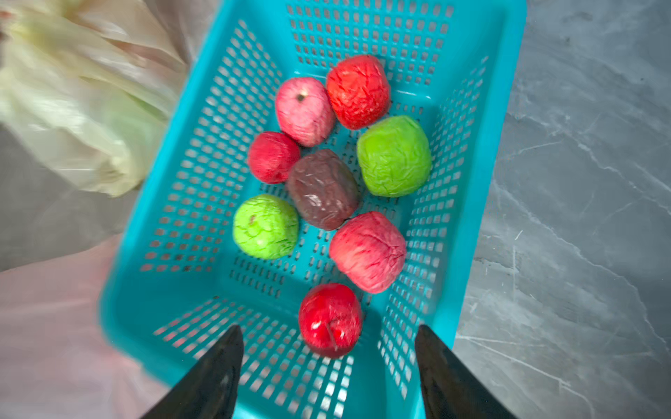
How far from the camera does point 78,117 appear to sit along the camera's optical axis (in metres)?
0.25

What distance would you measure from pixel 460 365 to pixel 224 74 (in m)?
0.28

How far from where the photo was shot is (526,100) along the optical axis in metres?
0.26

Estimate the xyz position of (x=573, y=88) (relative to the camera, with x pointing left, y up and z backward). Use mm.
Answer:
(-265, 118, -254)

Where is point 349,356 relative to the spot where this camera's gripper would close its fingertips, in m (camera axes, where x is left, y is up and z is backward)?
(-0.019, -0.083, -0.129)

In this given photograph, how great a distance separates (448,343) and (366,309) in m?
0.11

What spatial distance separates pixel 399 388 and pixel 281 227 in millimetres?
154

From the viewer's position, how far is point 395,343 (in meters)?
0.19

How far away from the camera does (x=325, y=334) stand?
20.0 centimetres

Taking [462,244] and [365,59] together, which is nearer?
[462,244]

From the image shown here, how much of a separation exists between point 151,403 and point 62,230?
27.4 cm

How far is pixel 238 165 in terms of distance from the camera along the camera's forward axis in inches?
11.09

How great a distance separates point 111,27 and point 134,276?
0.28 m

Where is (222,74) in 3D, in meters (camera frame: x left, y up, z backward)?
(0.109, 0.125, -0.240)

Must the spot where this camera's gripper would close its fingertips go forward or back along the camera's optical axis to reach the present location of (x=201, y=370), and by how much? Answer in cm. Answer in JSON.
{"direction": "back", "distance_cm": 2.4}

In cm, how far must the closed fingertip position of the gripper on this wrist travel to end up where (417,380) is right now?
9.2

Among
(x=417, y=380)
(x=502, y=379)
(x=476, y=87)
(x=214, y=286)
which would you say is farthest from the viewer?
(x=214, y=286)

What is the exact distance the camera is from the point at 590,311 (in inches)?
8.64

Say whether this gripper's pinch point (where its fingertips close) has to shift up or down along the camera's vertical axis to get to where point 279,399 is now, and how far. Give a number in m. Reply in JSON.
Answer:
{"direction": "down", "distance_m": 0.081}

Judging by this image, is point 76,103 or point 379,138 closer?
point 379,138

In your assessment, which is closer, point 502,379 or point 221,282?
point 502,379

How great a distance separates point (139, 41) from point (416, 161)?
0.37 metres

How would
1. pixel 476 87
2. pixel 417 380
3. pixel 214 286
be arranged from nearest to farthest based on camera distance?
pixel 417 380 → pixel 476 87 → pixel 214 286

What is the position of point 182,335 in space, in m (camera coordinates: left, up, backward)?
(0.123, -0.102, -0.198)

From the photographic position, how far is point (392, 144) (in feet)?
0.67

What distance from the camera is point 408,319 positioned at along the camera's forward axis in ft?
0.60

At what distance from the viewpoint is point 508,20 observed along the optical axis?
0.17m
